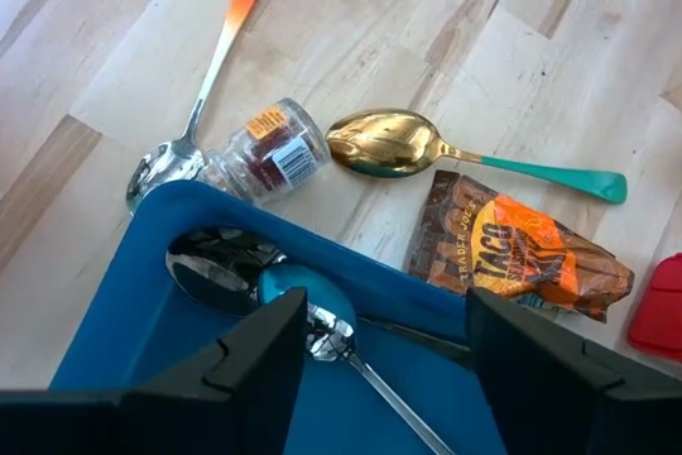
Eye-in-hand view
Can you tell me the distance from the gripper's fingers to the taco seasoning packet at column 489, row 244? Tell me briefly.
It measures 0.14m.
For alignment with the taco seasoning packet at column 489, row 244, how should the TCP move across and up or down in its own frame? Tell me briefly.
Move 0.07m right and 0.03m down.
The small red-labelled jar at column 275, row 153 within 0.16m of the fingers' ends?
Yes.
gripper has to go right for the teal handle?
Yes.
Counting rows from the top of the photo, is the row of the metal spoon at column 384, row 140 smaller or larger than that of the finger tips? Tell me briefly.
The row number is smaller for the metal spoon at column 384, row 140.
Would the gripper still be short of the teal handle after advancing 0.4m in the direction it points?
No.
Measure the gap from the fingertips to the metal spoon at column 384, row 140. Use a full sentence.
The fingertips are 0.14m from the metal spoon at column 384, row 140.
